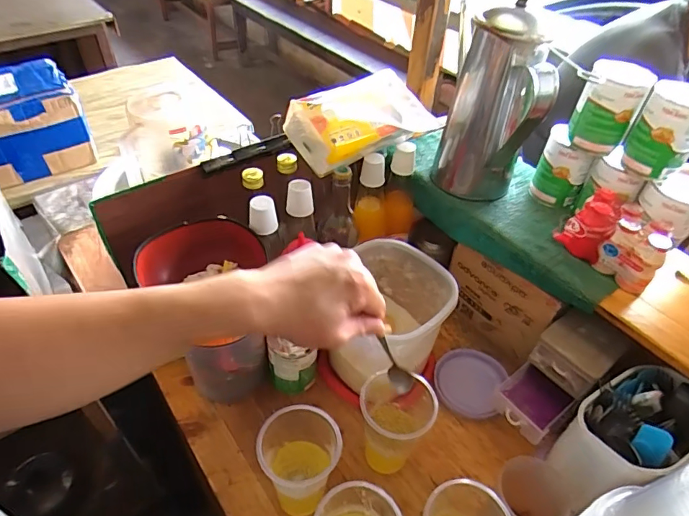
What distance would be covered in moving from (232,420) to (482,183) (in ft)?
1.701

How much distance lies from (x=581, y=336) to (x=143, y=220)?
0.631m

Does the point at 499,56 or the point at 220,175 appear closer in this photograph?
the point at 499,56

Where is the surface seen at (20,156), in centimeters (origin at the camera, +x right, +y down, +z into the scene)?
(-82.0, -25.8, 119.5)

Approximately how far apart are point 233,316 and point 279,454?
0.281 m

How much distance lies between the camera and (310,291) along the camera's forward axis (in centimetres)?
37.4

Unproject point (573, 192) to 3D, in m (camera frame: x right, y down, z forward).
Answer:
(0.348, -0.099, 0.718)

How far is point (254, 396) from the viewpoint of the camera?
0.716 metres

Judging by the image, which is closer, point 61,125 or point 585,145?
point 585,145

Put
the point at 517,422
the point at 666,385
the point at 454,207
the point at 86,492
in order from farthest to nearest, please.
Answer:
1. the point at 86,492
2. the point at 454,207
3. the point at 517,422
4. the point at 666,385

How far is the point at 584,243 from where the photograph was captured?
639mm

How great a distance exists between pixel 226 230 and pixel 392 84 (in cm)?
33.6

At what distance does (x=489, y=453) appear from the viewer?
677 mm

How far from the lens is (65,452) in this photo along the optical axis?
126.1 centimetres

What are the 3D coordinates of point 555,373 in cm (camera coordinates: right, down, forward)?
(29.3, 16.1, 65.7)

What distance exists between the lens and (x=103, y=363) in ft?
1.193

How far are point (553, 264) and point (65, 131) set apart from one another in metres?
1.212

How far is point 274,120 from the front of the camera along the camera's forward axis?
2.326 feet

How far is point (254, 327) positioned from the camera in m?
0.375

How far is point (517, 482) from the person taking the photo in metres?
0.559

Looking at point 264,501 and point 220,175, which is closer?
point 264,501

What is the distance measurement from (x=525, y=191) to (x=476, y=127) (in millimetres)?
146

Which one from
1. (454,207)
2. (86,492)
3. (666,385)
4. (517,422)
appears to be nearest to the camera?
(666,385)
